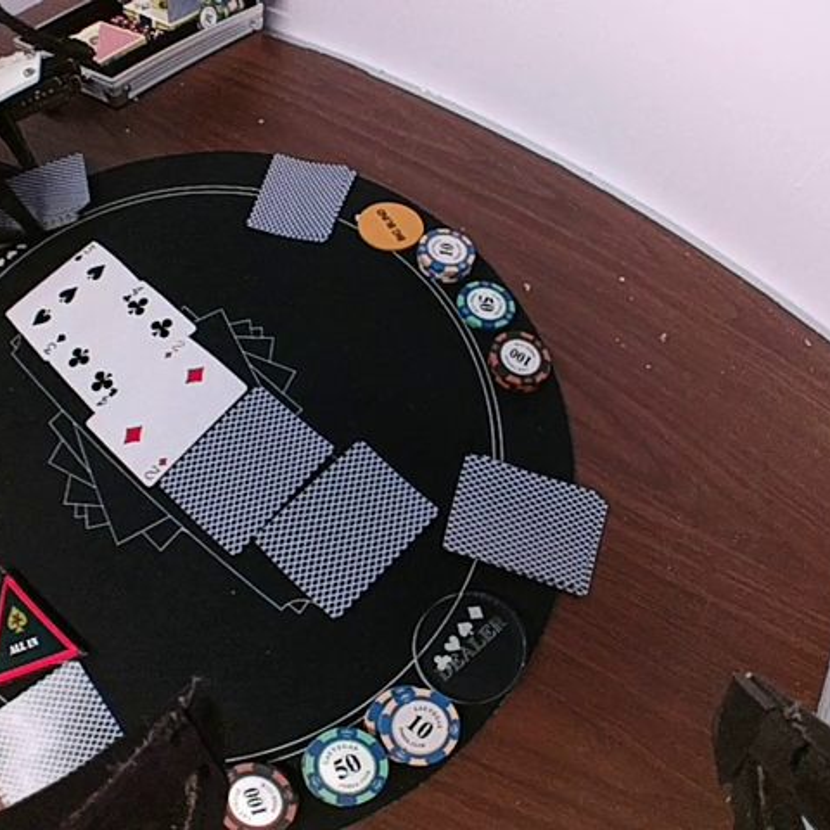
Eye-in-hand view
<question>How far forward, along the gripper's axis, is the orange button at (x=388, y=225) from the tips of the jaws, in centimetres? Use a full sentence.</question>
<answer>Along the tool axis, the orange button at (x=388, y=225) sits beyond the tool tip by 37.1 centimetres.</answer>
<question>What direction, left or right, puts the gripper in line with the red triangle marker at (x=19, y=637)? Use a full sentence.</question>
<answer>With respect to the fingers, the red triangle marker at (x=19, y=637) is located on the left.</answer>
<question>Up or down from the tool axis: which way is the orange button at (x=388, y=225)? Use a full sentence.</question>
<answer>For pointing at the orange button at (x=388, y=225), the required vertical shift in the tool frame is up.</answer>
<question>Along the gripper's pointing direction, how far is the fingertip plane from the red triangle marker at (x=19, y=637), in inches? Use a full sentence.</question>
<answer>The approach depth from the fingertips to the red triangle marker at (x=19, y=637) is about 3.9 inches.</answer>
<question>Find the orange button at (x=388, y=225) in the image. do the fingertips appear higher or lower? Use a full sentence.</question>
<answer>In the image, the fingertips appear lower than the orange button at (x=388, y=225).</answer>
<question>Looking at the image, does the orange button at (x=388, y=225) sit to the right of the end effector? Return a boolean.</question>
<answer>false</answer>
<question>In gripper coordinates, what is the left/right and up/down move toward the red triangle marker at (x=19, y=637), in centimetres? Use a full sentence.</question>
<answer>To center the red triangle marker at (x=19, y=637) on the tool axis, the gripper moves 23.8 centimetres left and 11.5 centimetres down.</answer>
